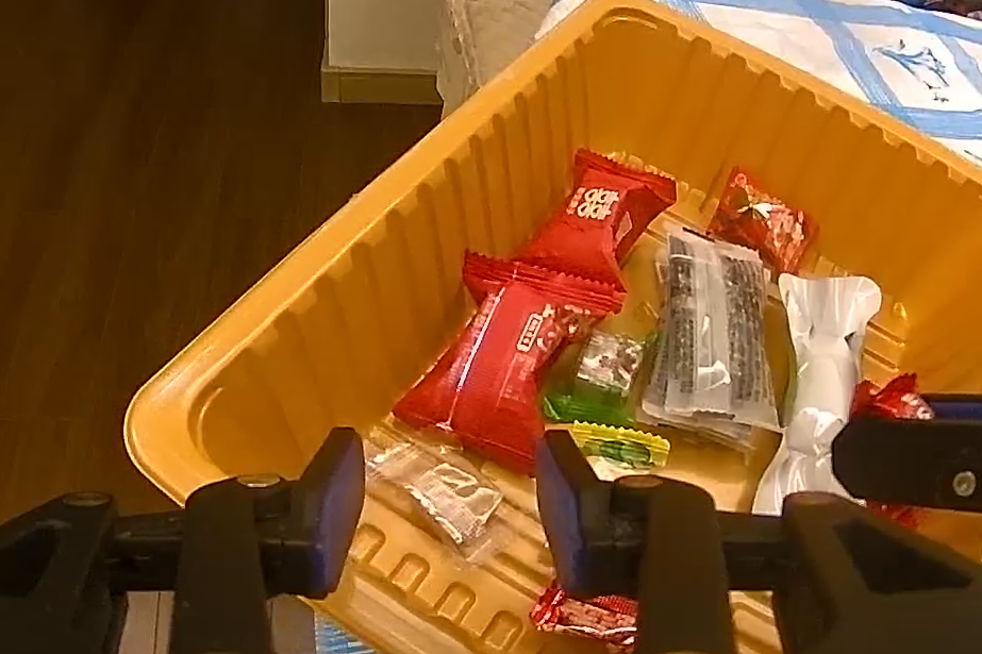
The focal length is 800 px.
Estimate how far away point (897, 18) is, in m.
0.495
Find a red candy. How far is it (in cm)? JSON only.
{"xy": [477, 393], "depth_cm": 23.8}
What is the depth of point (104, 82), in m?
1.560
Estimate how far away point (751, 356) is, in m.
0.257
